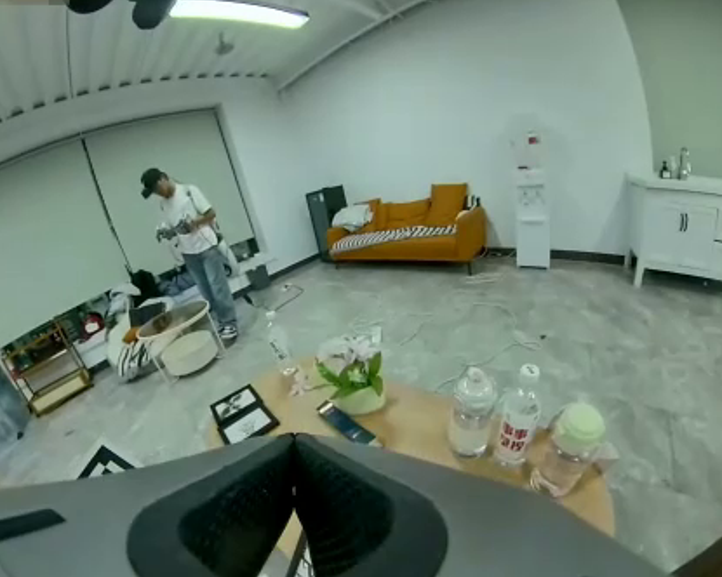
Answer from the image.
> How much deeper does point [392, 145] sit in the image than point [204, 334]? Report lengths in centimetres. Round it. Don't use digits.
one hundred eleven centimetres
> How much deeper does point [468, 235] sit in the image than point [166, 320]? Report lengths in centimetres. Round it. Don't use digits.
sixty-one centimetres
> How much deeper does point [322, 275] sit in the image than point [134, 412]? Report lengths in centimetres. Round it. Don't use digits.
one hundred ninety-nine centimetres
